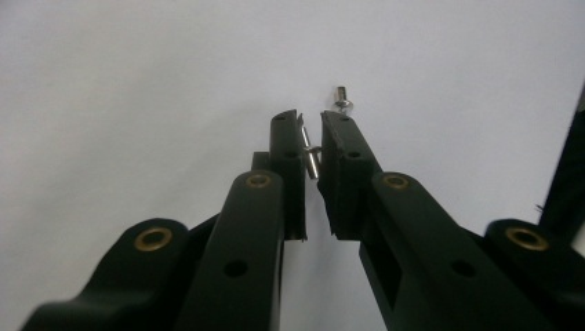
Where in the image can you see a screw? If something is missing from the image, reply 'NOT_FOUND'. column 341, row 98
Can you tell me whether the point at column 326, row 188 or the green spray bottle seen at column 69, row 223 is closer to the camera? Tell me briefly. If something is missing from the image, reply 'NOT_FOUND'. NOT_FOUND
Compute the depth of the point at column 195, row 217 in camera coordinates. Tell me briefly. The point at column 195, row 217 lies at roughly 11.2 cm from the camera.
